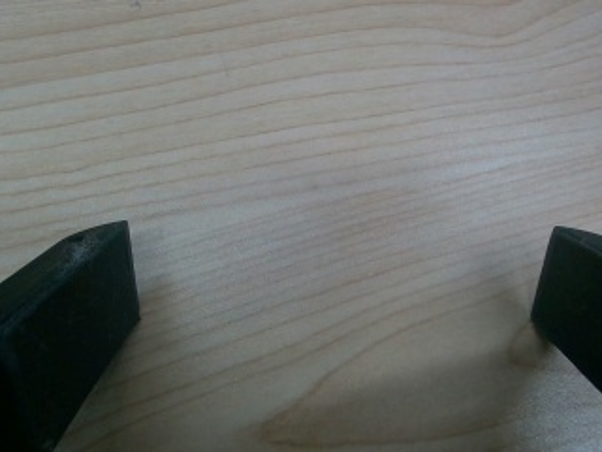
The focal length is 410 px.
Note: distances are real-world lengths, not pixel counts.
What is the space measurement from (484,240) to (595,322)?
37mm

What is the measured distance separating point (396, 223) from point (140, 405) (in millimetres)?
74

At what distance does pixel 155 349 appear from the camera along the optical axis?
0.303ft

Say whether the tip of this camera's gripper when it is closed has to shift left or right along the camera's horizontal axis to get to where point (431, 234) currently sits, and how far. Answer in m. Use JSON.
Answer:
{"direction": "right", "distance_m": 0.025}

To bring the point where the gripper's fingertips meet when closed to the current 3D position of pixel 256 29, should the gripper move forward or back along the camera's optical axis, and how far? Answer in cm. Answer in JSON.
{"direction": "forward", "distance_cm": 2.2}

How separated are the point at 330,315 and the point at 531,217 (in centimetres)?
6.0

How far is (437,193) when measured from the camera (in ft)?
0.36

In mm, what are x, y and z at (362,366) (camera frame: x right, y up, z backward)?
(14, -31, -92)

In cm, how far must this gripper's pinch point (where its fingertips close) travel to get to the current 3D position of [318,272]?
1.4

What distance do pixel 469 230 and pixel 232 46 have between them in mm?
93

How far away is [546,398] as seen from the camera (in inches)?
3.51

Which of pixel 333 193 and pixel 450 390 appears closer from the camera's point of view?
pixel 450 390

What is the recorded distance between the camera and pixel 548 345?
0.09 meters

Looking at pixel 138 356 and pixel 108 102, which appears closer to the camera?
pixel 138 356

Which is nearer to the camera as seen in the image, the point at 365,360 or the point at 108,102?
the point at 365,360

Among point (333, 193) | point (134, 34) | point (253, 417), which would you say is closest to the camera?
point (253, 417)

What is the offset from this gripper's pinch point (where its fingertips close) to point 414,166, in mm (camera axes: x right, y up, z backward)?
(23, 24, 0)

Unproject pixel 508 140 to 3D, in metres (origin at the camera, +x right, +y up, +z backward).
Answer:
(0.060, 0.025, -0.118)

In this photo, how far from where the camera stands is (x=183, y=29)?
0.14 metres

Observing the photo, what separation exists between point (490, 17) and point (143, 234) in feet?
0.44

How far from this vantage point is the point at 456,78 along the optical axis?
0.13 metres

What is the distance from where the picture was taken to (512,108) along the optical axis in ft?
0.41

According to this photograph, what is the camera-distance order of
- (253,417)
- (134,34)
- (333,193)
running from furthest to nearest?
(134,34), (333,193), (253,417)

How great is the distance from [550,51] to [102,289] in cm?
14.9

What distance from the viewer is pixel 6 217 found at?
106 mm

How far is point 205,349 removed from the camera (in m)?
0.09

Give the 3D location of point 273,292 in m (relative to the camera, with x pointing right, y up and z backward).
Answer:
(-0.007, -0.016, -0.098)
